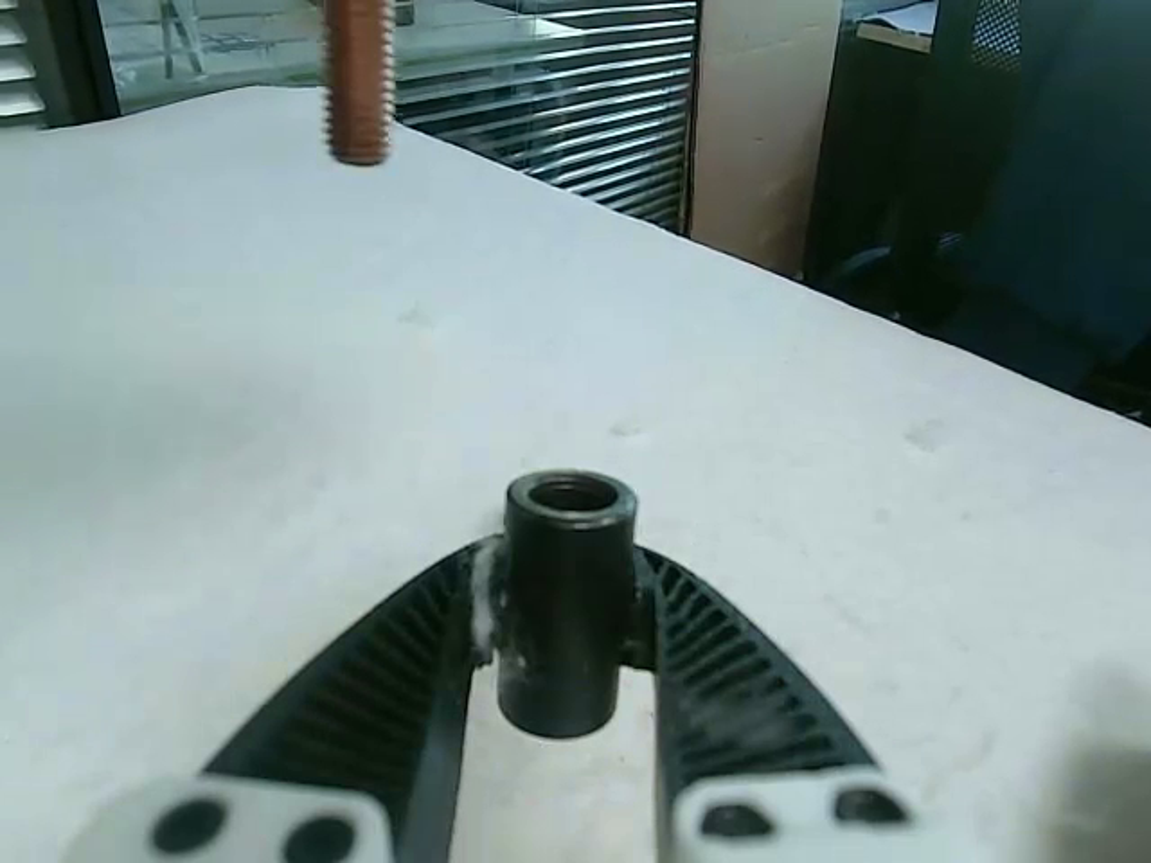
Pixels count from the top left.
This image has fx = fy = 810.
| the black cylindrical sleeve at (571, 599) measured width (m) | 0.02 |
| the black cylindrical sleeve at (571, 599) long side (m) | 0.04 |
